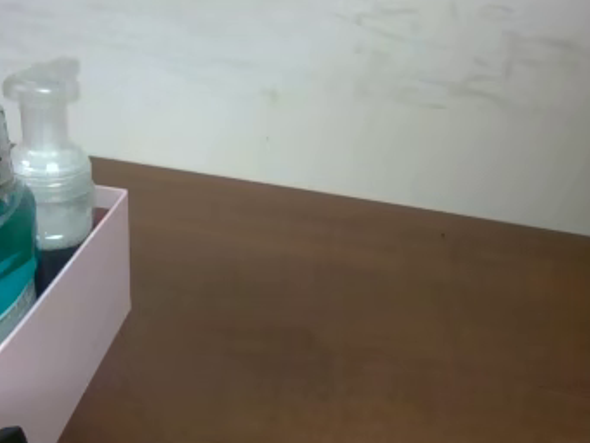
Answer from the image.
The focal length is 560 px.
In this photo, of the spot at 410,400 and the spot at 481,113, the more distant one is the spot at 481,113.
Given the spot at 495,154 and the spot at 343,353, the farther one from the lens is the spot at 495,154.
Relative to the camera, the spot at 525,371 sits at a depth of 39.1 cm.
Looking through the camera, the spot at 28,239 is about 24.0 cm away.
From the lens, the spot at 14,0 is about 58.1 cm away.
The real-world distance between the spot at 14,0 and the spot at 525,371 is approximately 58.7 cm.
